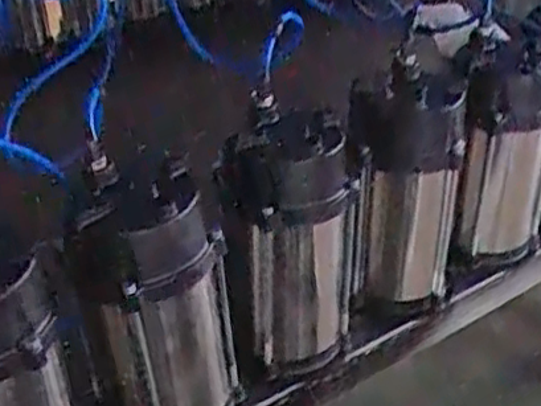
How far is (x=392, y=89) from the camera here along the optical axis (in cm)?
84.5

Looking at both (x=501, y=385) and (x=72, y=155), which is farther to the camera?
(x=501, y=385)

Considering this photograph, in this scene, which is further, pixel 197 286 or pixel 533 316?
pixel 533 316

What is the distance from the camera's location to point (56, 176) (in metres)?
0.667

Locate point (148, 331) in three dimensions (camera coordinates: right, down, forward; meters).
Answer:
(-0.097, 0.103, 0.646)

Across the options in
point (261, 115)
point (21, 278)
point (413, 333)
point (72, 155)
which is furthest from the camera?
point (413, 333)

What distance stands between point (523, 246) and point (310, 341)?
30.2 cm

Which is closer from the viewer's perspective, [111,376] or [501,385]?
[111,376]

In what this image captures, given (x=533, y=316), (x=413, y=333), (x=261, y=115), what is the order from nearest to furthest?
1. (x=261, y=115)
2. (x=413, y=333)
3. (x=533, y=316)

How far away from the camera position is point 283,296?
2.529 ft

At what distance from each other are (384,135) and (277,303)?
0.736 ft

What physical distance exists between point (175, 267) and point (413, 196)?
0.295 metres

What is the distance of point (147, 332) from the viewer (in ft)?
2.125

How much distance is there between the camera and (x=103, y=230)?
2.143 feet

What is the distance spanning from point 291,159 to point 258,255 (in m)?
0.094

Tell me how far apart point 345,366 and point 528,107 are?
33.4 centimetres

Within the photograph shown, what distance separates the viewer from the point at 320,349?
80.7 centimetres

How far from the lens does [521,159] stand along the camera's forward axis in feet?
2.897

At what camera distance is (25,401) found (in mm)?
588

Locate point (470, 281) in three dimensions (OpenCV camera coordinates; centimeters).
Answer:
(23.0, 9.0, 91.9)

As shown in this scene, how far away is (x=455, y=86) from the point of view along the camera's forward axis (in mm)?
862

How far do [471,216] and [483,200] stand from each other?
23 mm

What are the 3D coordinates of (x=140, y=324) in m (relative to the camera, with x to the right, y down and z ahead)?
(-0.102, 0.096, 0.638)
